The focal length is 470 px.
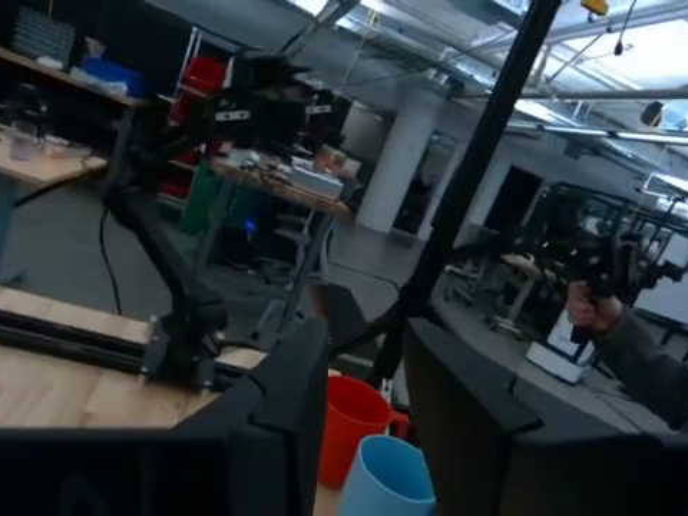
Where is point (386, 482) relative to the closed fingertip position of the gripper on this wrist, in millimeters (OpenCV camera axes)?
(32, 188, 319)

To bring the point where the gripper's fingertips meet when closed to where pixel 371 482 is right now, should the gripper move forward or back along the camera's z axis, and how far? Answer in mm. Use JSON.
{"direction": "forward", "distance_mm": 257}

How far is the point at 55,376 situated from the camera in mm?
698

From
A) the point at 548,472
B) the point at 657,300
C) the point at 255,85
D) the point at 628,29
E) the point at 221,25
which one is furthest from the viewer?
the point at 657,300

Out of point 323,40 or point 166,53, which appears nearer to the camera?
point 166,53

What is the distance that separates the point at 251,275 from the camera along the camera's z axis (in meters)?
2.956

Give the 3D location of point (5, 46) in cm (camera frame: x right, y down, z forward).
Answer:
(-264.6, -165.1, 352.5)

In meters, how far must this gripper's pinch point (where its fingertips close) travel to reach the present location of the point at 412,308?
0.758

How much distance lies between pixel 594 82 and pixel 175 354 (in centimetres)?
492.3

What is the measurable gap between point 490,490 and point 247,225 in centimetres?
294.0

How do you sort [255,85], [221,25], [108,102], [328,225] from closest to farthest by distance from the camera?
[255,85] < [328,225] < [108,102] < [221,25]

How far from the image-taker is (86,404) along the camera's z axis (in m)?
0.670

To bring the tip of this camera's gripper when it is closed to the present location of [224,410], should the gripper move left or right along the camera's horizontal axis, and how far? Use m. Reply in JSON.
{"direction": "left", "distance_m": 0.023}

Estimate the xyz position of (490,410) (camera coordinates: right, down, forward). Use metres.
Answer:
(0.020, 0.021, 0.064)

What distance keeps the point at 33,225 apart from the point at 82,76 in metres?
1.299

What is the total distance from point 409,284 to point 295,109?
0.393m

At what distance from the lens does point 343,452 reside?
48.7 centimetres

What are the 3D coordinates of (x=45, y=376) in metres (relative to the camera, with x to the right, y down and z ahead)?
(-0.457, 0.181, 0.689)

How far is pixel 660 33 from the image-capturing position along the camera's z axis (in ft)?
11.378

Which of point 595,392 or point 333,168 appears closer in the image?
point 333,168

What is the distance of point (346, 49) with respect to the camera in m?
5.020

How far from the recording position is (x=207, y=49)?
4.142 meters

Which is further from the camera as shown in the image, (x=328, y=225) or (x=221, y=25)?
(x=221, y=25)

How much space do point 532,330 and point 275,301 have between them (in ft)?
12.071

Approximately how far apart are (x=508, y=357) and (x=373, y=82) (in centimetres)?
331.1

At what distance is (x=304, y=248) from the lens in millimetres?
2960

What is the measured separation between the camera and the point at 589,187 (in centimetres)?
508.0
